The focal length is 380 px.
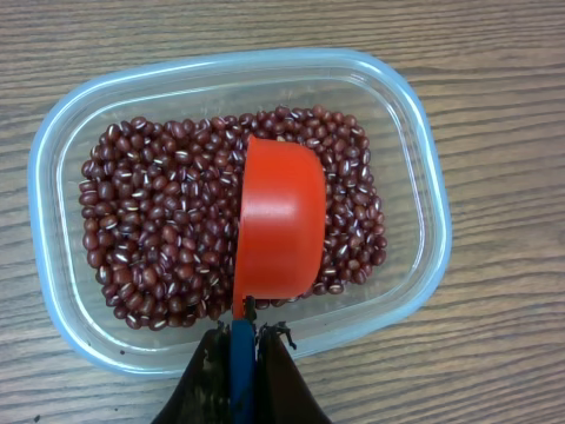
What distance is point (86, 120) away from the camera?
0.138 meters

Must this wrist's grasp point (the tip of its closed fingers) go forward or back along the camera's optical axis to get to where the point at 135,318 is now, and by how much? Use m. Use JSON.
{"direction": "forward", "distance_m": 0.058}

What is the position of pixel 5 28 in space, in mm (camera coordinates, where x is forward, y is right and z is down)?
(198, -153, -101)

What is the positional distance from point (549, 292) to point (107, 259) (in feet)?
0.864

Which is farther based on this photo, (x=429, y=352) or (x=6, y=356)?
(x=429, y=352)

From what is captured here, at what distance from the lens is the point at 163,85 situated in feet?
0.467

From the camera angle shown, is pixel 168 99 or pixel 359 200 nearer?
pixel 168 99

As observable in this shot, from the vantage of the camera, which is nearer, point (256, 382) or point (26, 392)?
point (256, 382)

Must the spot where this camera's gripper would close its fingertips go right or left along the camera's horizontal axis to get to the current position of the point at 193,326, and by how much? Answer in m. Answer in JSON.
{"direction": "left", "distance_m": 0.033}

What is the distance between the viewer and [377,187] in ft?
0.637

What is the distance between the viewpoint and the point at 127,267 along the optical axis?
15.4 centimetres

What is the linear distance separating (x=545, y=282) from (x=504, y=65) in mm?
145

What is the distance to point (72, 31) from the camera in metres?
0.205

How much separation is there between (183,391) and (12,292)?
175mm

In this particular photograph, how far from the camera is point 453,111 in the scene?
25.4 centimetres

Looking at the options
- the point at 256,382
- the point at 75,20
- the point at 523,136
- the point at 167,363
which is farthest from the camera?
the point at 523,136

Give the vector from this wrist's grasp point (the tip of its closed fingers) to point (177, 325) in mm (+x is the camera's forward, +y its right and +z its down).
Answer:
(67, -38, 15)

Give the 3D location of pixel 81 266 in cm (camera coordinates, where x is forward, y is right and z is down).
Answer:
(14.1, -7.7, 2.1)

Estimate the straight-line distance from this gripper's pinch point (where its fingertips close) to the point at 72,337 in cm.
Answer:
7.0

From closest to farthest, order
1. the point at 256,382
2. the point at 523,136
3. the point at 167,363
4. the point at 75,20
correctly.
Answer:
1. the point at 256,382
2. the point at 167,363
3. the point at 75,20
4. the point at 523,136

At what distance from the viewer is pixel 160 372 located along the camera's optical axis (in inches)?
5.11

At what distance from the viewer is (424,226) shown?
0.543 feet

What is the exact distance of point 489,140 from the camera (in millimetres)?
257

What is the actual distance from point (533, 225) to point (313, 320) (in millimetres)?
186

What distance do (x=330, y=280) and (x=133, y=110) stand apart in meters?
0.115

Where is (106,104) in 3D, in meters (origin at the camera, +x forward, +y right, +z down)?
(0.139, -0.067, -0.041)

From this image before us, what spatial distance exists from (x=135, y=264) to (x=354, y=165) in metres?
0.112
